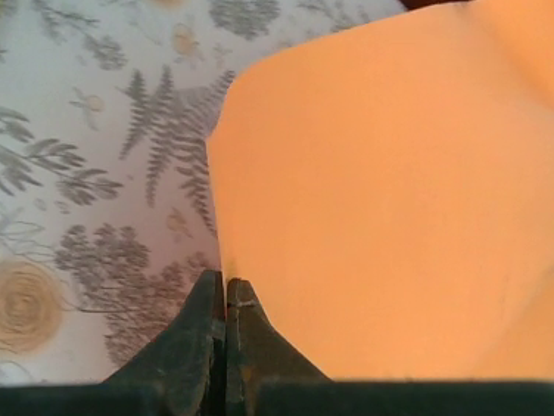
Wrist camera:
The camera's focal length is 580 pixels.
Point x=75, y=351 has a depth from the camera of 10.1 inches.
The camera's distance to point x=37, y=326 comes out to 9.7 inches.
Taking point x=271, y=353 as the reference, point x=183, y=313 is farther away by 0.8 inches.
